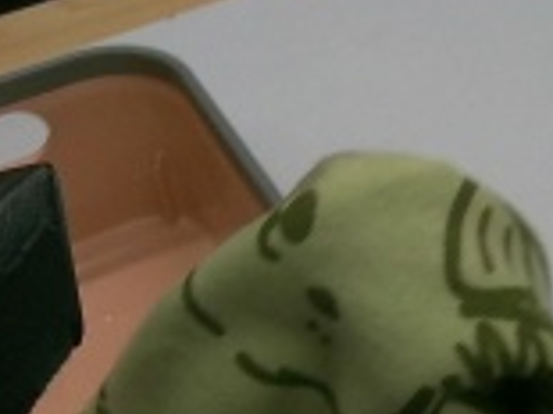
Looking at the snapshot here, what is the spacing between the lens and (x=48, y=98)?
1.056 ft

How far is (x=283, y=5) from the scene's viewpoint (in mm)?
501

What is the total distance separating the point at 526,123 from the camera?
39.3 cm

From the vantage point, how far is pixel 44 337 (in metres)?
0.08

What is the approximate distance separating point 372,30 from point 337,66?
0.133ft

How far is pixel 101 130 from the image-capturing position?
33.6 centimetres

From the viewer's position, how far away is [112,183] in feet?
1.15

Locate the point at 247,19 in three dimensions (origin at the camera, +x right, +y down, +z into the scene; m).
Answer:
(-0.016, -0.117, 0.495)

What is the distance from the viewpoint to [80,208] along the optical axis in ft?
1.16

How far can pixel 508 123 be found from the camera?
0.39 metres

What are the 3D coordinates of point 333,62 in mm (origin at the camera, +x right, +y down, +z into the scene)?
(34, -84, 451)

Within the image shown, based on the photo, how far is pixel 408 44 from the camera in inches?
17.86

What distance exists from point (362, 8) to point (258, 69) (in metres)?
0.09

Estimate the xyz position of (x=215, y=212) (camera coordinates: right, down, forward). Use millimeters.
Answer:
(-24, 2, 339)

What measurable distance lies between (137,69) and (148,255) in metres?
0.08

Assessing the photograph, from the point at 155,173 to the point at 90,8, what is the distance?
237 millimetres
